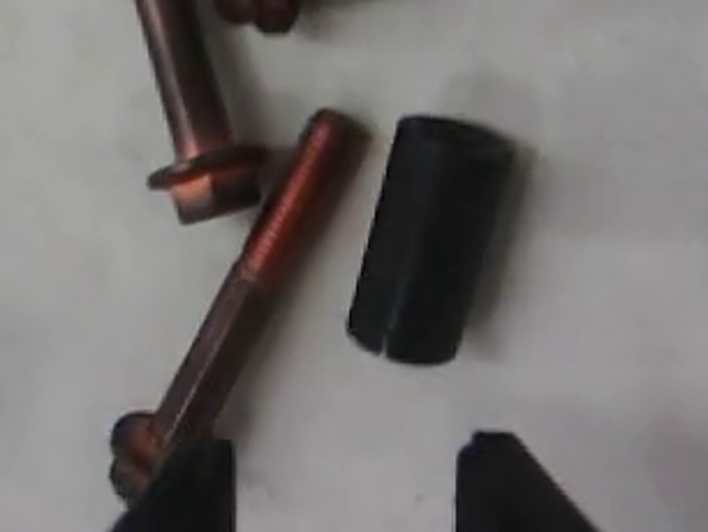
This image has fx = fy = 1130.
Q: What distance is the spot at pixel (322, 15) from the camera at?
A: 17.9 cm
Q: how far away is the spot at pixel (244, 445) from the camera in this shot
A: 20.1 cm
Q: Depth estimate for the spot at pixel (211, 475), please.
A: 10.7 cm
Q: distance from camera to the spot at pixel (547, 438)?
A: 17.7 cm
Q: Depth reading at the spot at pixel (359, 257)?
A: 18.5 cm
